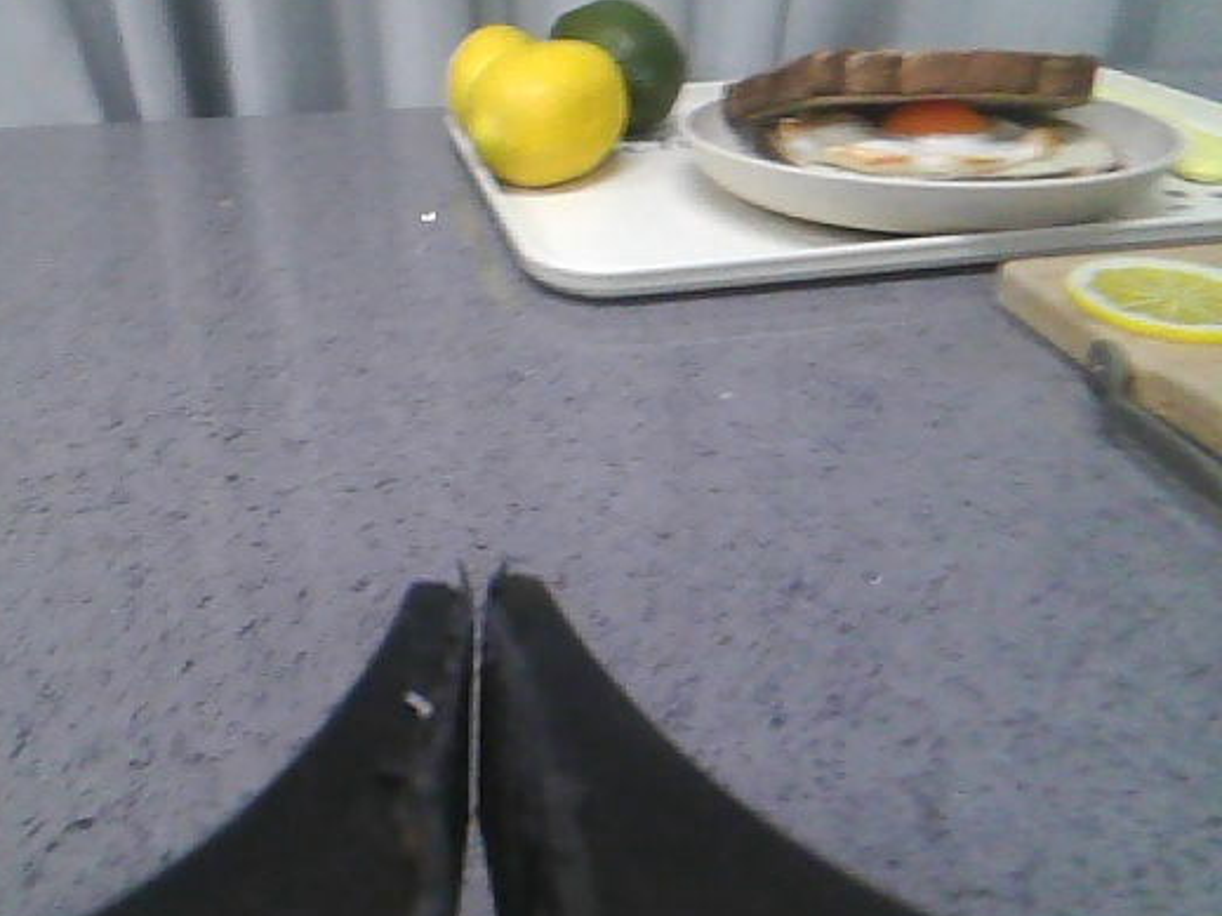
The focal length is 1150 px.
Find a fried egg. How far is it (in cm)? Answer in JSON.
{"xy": [926, 137], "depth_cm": 48.1}
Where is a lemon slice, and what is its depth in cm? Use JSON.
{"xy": [1166, 297], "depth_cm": 35.6}
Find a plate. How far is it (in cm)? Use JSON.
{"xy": [806, 191], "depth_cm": 43.9}
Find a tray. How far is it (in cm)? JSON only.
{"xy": [643, 227], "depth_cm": 48.3}
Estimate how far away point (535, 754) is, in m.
0.09
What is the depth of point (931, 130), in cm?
48.2
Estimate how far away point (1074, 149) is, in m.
0.48
